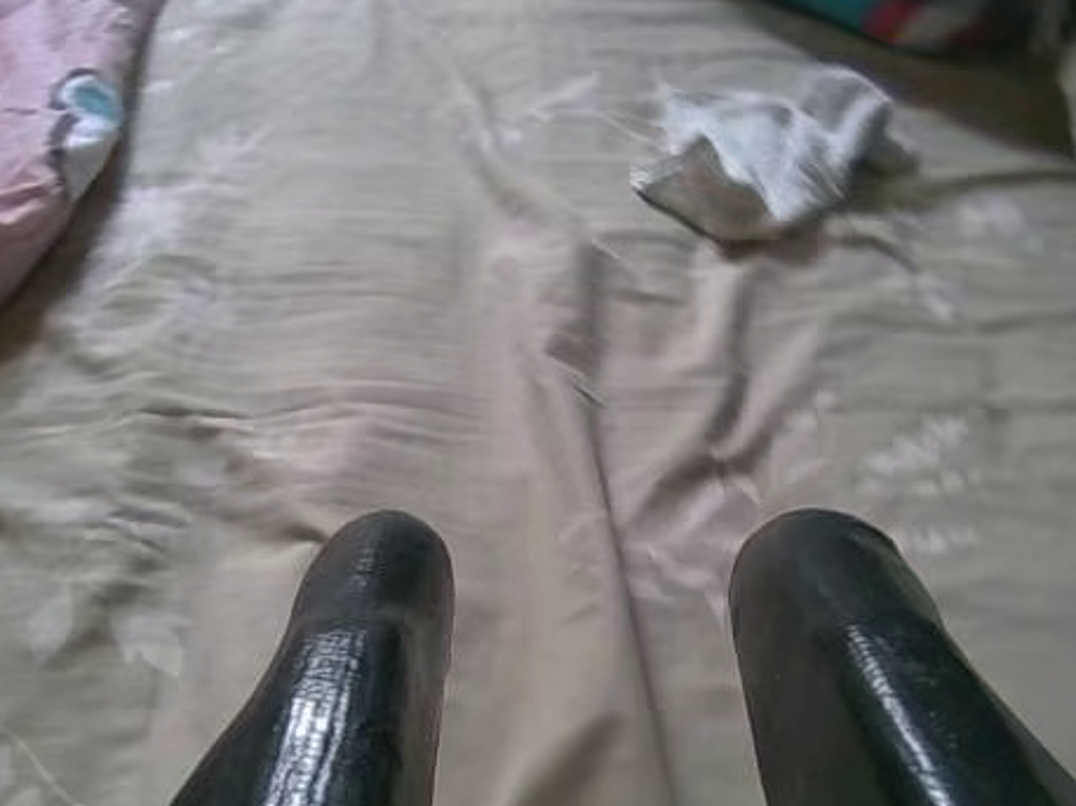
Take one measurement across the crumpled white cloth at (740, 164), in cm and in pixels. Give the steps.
Real span ~ 16.6 cm
Edges: (636, 187), (888, 132)
Apparent span = sqrt((888 - 636)**2 + (187 - 132)**2) = 258 px
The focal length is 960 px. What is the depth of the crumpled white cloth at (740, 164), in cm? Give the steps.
Depth = focal length * real span / apparent span = 960 * 16.6 / 258 = 61.8 cm
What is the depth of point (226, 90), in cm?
65.2
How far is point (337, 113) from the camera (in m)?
0.64
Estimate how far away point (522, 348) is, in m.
0.49
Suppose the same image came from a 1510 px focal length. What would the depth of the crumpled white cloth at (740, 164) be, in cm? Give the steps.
Depth = focal length * real span / apparent span = 1510 * 16.6 / 258 = 97.2 cm
